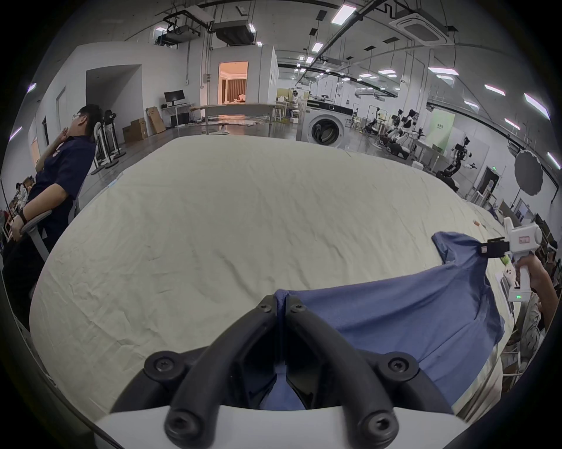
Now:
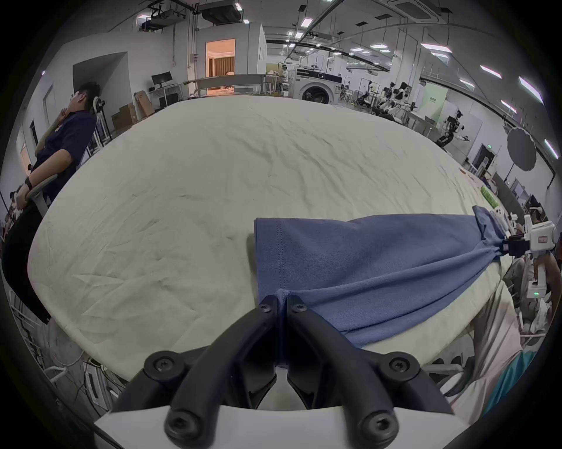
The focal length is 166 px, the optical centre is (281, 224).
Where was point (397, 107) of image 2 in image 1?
[405, 136]
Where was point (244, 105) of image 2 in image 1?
[245, 160]
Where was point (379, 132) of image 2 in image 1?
[397, 198]
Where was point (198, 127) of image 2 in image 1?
[183, 209]
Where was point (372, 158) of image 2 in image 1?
[389, 269]
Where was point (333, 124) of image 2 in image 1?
[348, 199]
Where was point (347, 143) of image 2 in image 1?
[362, 244]
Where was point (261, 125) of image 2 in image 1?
[258, 216]
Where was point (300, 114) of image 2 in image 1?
[308, 180]
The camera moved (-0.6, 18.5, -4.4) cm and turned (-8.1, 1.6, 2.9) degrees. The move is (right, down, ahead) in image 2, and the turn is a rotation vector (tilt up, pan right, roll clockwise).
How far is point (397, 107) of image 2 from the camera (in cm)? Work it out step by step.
Same point in image 1: (405, 136)
Lens distortion: too large to triangulate
Estimated depth ≈ 318.0 cm
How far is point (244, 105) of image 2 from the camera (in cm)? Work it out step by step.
Same point in image 1: (245, 160)
Lens distortion: too large to triangulate
Estimated depth ≈ 53.5 cm
